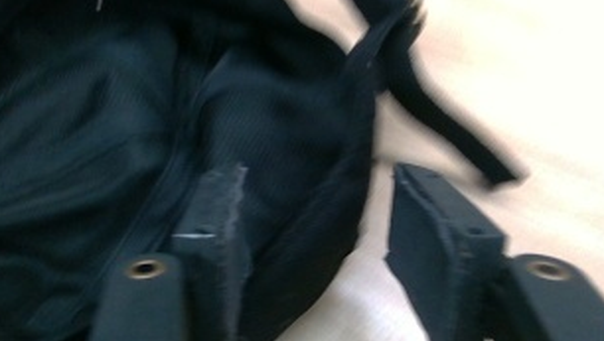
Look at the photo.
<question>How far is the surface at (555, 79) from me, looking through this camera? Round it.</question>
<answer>0.20 m.</answer>
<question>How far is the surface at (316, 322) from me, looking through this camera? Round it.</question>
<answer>0.15 m.</answer>
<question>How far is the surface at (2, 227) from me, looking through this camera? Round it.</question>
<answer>0.17 m.</answer>
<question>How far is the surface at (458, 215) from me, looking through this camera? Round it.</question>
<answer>0.08 m.</answer>
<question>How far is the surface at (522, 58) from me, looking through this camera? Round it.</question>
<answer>0.21 m.</answer>
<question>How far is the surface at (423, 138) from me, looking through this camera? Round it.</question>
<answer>0.19 m.</answer>
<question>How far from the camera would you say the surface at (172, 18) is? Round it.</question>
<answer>0.20 m.</answer>
